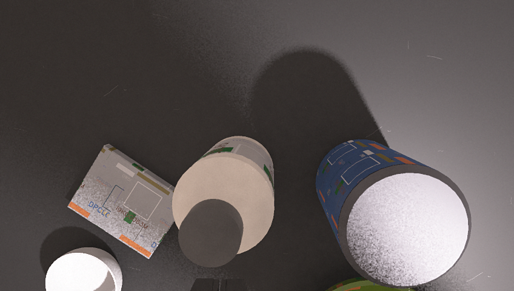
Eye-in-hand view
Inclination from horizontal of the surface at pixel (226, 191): 58 degrees
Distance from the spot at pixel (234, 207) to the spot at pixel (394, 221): 89 mm
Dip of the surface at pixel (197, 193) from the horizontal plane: 58 degrees
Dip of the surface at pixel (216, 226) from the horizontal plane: 0 degrees
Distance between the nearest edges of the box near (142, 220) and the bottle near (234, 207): 20 mm
